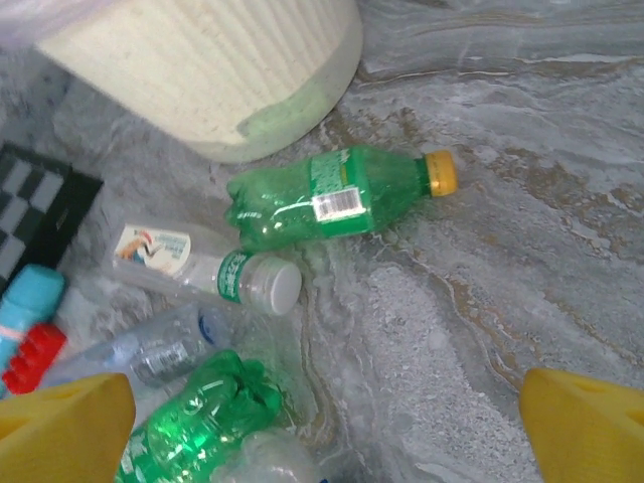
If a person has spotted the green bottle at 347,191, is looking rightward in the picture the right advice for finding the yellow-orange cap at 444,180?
yes
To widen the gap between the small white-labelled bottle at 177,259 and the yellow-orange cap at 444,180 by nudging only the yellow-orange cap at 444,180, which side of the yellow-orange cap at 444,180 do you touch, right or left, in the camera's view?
left
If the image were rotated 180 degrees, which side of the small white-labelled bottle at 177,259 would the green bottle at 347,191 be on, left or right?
left
